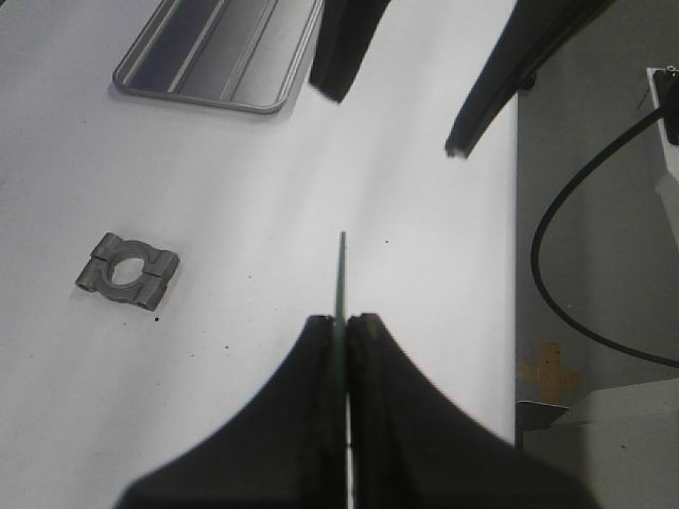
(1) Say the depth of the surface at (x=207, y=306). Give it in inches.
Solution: About 12.8 in.
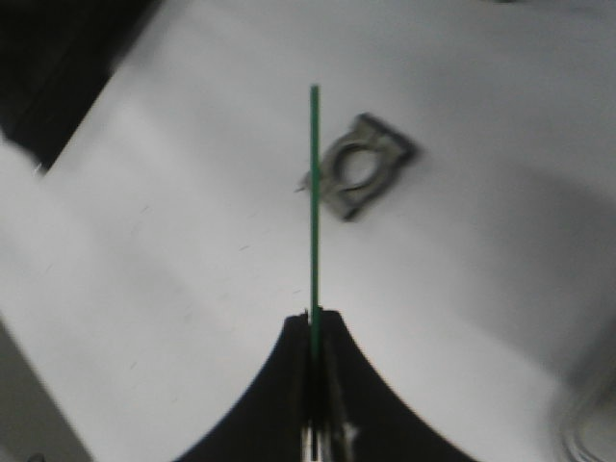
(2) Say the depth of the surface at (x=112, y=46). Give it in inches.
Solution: About 15.1 in.
